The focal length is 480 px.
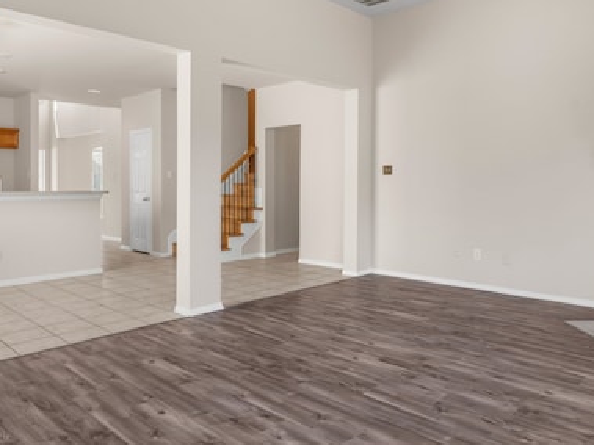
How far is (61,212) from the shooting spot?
6.48m

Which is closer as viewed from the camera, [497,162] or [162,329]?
[162,329]

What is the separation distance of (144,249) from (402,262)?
4.88 m

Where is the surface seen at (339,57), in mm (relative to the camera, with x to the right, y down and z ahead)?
(539, -2100, 5841)

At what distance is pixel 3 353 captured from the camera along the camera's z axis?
12.0 ft

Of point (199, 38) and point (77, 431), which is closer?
point (77, 431)

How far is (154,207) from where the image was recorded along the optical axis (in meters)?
8.50

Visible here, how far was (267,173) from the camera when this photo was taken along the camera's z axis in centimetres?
820

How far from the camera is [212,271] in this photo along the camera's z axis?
472cm

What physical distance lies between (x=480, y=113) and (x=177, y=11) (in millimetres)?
3445

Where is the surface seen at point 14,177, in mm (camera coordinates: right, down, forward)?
(-5187, -855, 8916)

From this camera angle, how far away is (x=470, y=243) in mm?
5524

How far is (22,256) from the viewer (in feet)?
20.2

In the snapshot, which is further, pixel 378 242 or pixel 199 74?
pixel 378 242

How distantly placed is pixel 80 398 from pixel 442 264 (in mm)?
4221

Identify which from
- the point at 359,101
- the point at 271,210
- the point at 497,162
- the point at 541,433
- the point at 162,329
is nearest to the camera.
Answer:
the point at 541,433

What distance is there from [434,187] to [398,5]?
233 centimetres

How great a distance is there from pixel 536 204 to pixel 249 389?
367 cm

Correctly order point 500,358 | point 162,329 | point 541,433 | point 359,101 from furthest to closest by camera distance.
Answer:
point 359,101, point 162,329, point 500,358, point 541,433

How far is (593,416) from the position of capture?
2573 mm

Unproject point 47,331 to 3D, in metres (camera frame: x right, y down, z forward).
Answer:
(-2.09, 0.90, 4.17)

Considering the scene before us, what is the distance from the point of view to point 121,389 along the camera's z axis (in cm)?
300

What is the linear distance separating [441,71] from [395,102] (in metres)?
0.73
